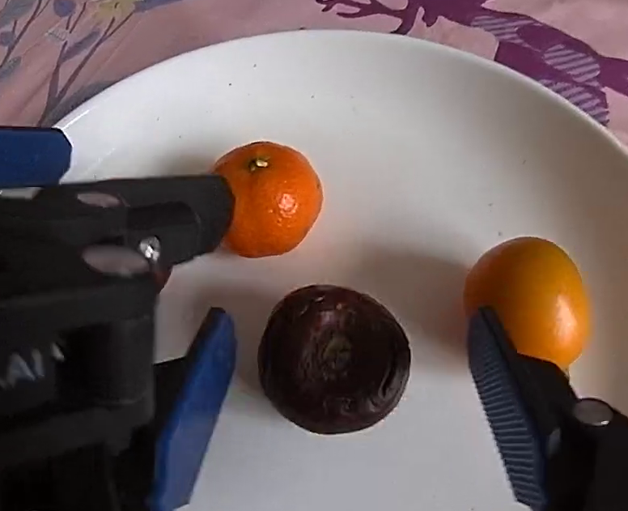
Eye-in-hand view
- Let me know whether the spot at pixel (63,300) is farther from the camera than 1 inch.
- Yes
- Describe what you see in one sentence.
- My gripper's black and blue jaws are over a white plate holding a dark round fruit, a small orange citrus fruit and a smooth yellow-orange fruit, with a pink patterned cloth underneath.
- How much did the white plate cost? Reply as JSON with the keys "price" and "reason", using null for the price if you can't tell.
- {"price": null, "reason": "The price of the plate can't be told from the photo."}
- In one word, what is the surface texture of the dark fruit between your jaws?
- Wrinkled
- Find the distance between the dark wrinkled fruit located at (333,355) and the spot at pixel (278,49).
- Approximately 5 inches
